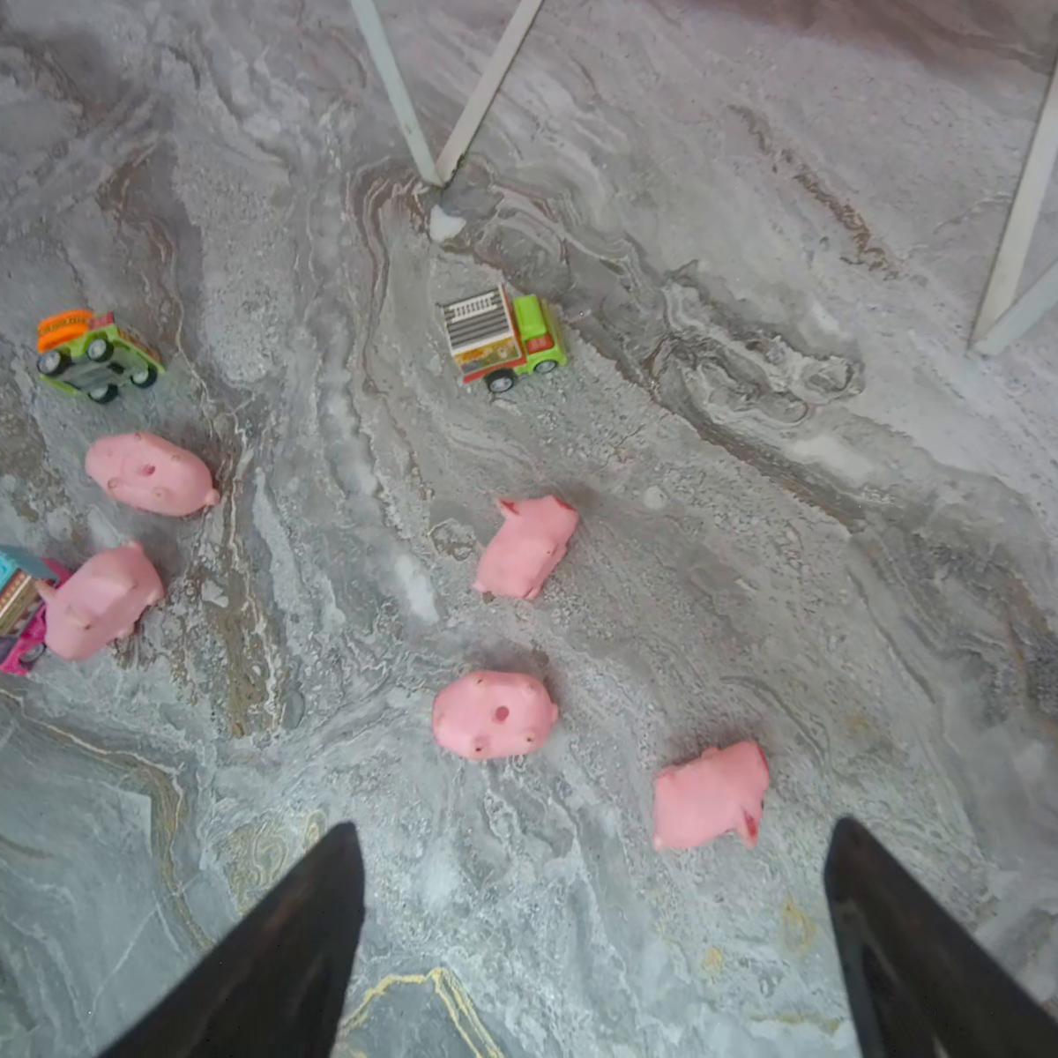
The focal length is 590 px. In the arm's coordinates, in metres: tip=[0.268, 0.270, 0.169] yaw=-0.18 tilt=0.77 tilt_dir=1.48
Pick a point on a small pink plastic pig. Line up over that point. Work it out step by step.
Small pink plastic pig: pixel (711, 791)
Spot straight below the gripper: (621, 771)
Offset right in the image ≈ 0.034 m
Offset up in the image ≈ -0.004 m
Image right, in the arm's axes = (cos(yaw), sin(yaw)) = (cos(-0.18), sin(-0.18)) = (0.984, -0.179)
Image up, in the arm's axes = (-sin(yaw), cos(yaw)) = (0.179, 0.984)
Move = offset right × image right + offset up × image up = 0.034 × (0.984, -0.179) + (-0.004) × (0.179, 0.984) = (0.033, -0.010) m
New position = tip + move = (0.268, 0.270) + (0.033, -0.010) = (0.301, 0.260) m
Distance to move = √(0.033² + (-0.010)²) = 0.034 m
Lined up before moving (within 0.02 m)? 0.034 ≥ 0.02, so no
